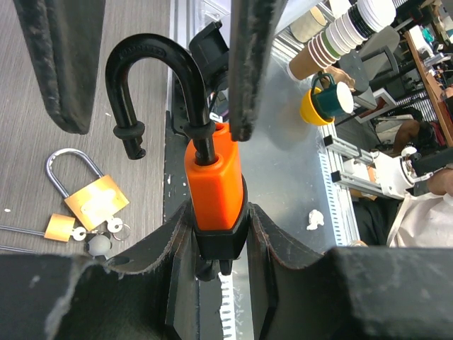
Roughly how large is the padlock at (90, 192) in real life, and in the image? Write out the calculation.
True span: about 11.3 cm
Edge pixels: (56, 151), (111, 218)
Span in pixels = sqrt((111 - 56)^2 + (218 - 151)^2) = 87 px
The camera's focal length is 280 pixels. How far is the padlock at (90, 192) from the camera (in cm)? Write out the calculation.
Depth = focal length * true span / span in pixels = 280 * 11.3 / 87 = 36.4 cm
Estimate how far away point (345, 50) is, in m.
0.71
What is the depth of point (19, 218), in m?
0.31
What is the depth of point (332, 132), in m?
0.88
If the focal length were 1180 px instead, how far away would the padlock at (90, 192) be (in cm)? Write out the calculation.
Depth = focal length * true span / span in pixels = 1180 * 11.3 / 87 = 153.3 cm
